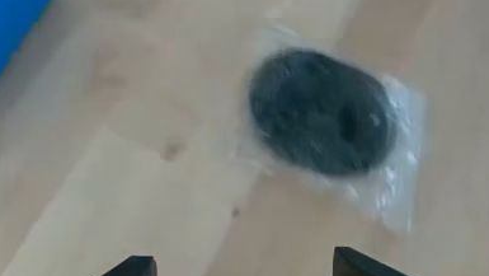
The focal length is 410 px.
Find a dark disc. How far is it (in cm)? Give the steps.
Position in the image: (320, 108)
Edges: (251, 84), (392, 145)
Size in the image = sqrt((392 - 251)^2 + (145 - 84)^2) = 154 px
Real size ≈ 9.8 cm
Depth = focal length * real size / size in the image = 410 * 9.8 / 154 = 26.1 cm
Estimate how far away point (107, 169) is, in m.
0.23
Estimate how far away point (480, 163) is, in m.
0.27
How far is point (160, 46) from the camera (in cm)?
25.1
